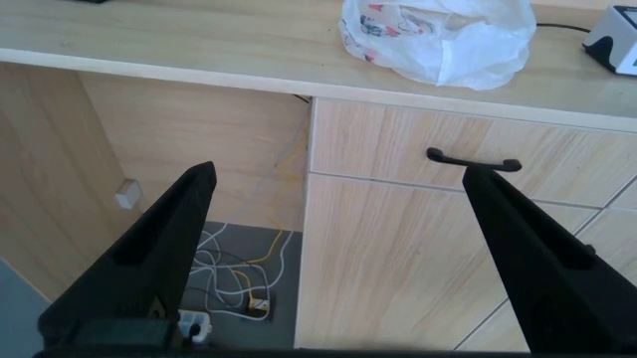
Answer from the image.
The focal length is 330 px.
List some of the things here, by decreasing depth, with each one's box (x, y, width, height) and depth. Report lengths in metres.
white power strip: [178, 309, 34, 35], 1.028 m
wooden drawer cabinet: [296, 174, 299, 175], 0.624 m
wooden drawer cabinet: [459, 209, 178, 142], 0.515 m
wooden drawer cabinet: [312, 98, 325, 109], 0.428 m
white plastic bag: [339, 0, 197, 90], 0.349 m

